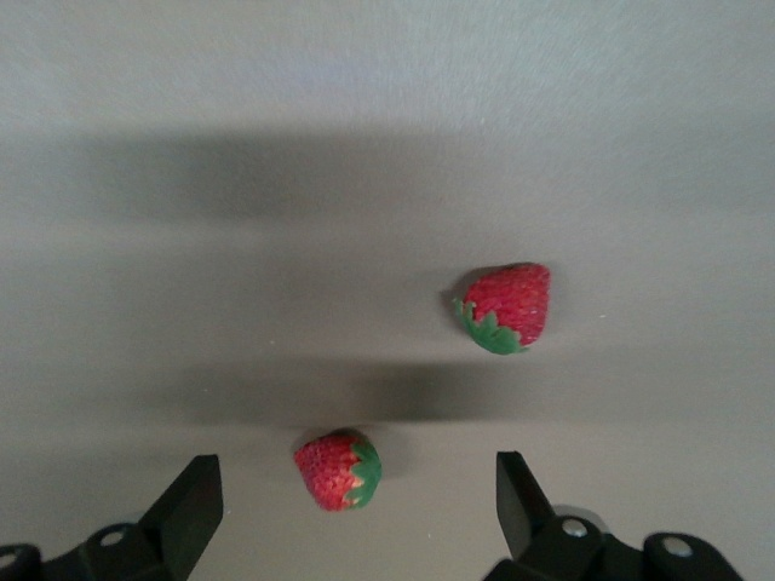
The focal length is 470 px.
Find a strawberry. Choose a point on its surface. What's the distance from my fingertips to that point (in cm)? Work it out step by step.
Where the fingertips would meet: pixel (359, 462), depth ≈ 16.4 cm
Strawberry: pixel (339, 471), depth ≈ 19.3 cm
Ahead = object depth - fingertip depth = 19.3 - 16.4 = 2.9 cm
Right of the fingertips ≈ -1.0 cm
Down from the fingertips ≈ 1.4 cm
Distance = sqrt(ahead^2 + right^2 + down^2) = sqrt(2.9^2 + (-1.0)^2 + 1.4^2) = 3.4 cm
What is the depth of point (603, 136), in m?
0.165
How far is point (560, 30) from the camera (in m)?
0.154
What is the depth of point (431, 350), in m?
0.196
